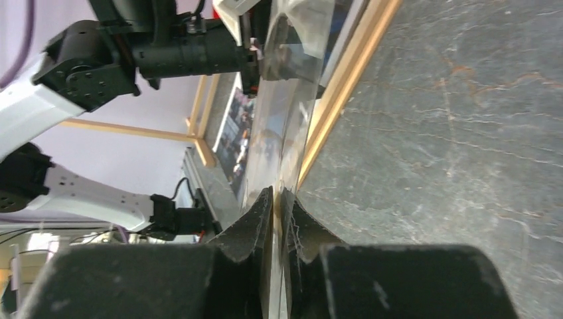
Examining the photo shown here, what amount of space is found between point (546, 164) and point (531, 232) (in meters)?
0.043

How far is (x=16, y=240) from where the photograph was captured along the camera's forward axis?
0.766 m

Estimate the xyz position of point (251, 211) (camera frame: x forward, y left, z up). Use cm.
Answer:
(10.7, 1.1, -1.9)

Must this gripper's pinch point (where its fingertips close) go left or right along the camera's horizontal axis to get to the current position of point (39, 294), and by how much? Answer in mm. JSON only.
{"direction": "left", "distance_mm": 25}

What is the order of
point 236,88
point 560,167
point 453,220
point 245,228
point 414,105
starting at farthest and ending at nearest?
1. point 236,88
2. point 414,105
3. point 453,220
4. point 560,167
5. point 245,228

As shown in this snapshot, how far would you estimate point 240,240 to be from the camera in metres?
0.080

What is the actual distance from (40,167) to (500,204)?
0.564 metres

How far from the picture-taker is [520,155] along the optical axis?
0.614ft

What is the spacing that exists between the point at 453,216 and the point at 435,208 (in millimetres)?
15

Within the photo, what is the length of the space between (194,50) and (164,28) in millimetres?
33

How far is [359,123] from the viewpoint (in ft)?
1.015

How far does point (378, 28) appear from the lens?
300mm

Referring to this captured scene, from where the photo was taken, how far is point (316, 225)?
0.306ft

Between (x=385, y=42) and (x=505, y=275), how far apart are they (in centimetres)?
22.5

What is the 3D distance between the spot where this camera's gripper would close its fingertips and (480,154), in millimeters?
160

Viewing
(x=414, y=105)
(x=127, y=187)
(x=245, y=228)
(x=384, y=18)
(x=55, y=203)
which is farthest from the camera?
(x=127, y=187)

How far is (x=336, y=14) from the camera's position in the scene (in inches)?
14.21

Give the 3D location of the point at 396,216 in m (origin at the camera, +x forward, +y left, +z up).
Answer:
(0.260, -0.106, -0.051)

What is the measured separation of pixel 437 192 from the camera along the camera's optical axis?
0.231 m

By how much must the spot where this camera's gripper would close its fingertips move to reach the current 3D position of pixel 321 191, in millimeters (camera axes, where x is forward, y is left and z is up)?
(200, -52, -21)

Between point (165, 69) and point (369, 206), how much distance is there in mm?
252

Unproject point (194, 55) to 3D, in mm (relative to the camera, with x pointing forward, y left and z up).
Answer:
(295, 88, 108)

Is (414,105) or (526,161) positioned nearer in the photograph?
(526,161)

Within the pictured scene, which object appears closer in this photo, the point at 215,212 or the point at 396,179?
the point at 396,179

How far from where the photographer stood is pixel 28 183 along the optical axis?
40.4 cm

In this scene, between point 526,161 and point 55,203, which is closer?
point 526,161

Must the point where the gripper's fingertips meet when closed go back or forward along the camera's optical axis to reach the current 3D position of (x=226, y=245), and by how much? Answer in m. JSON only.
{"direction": "back", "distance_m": 0.075}
